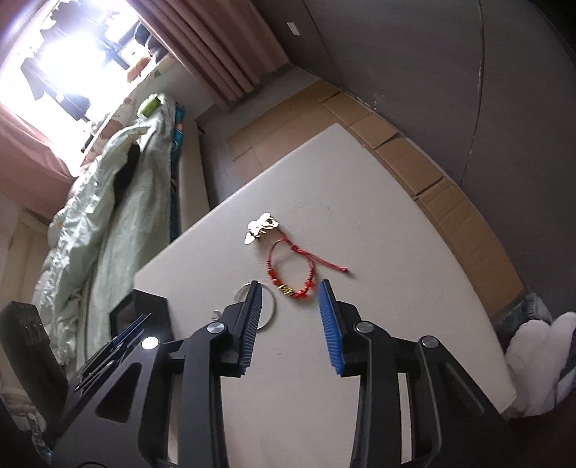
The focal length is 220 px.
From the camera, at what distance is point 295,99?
1.098 meters

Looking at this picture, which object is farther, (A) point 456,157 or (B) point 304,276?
(A) point 456,157

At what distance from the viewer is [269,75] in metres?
1.305

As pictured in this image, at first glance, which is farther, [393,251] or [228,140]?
[228,140]

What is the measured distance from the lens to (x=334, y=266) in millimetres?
194

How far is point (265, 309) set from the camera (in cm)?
21.1

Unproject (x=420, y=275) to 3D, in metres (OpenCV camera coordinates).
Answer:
(0.107, 0.037, 0.155)

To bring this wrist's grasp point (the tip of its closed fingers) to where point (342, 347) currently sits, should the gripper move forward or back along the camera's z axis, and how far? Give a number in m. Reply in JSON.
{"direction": "back", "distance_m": 0.059}

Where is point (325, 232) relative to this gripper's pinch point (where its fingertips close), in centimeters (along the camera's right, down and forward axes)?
(3.5, -3.5, 8.4)

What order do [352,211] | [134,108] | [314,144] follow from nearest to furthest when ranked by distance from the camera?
[352,211] → [314,144] → [134,108]

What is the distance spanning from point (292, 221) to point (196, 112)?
159.1 centimetres

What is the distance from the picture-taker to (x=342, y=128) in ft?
0.823

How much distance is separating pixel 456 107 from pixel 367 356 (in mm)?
590

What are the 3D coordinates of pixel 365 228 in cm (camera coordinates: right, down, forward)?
(7.0, -0.2, 19.5)

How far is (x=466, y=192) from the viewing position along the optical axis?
0.520m

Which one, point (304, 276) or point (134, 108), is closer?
point (304, 276)

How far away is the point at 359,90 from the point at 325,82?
0.371 m

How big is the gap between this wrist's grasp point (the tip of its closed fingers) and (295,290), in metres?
0.079

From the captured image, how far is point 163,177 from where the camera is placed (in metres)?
0.659

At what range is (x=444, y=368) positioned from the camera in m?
0.050

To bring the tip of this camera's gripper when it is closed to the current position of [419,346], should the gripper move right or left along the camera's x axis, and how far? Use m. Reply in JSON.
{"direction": "right", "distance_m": 0.047}

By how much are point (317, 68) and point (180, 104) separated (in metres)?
0.981

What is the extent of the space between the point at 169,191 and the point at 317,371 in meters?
0.691

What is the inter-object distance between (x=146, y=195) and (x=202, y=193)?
353 millimetres

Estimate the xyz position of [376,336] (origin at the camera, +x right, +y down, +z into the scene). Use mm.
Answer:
(32, 39, 70)

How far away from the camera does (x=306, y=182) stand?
246 mm

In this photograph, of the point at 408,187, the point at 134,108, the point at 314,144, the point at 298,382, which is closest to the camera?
the point at 298,382
